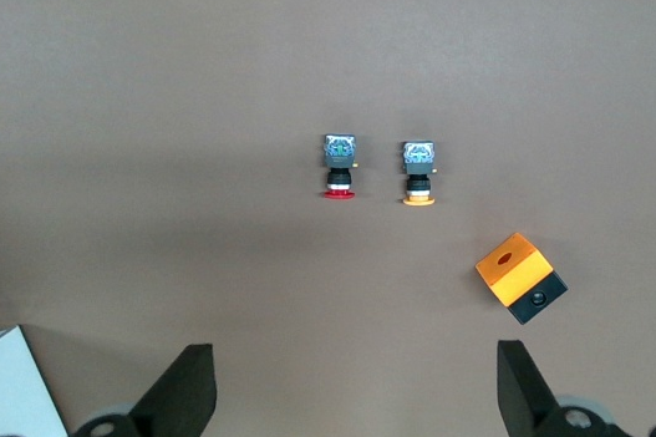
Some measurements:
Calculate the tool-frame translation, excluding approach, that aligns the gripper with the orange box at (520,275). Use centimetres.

16.8 centimeters to the right / 10.1 centimeters down.

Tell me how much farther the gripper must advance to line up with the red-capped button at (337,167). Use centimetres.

About 41.3 centimeters.

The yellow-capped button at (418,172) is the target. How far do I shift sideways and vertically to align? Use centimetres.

5.2 centimeters to the right / 1.5 centimeters up.

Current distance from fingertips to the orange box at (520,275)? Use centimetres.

About 42.8 centimeters.

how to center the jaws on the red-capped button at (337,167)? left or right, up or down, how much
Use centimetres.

4.4 centimeters to the left / 2.1 centimeters up.

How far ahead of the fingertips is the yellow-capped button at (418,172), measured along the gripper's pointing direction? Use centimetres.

About 41.6 centimeters.

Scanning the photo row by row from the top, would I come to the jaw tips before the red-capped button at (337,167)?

No.

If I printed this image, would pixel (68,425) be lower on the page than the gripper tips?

Yes.

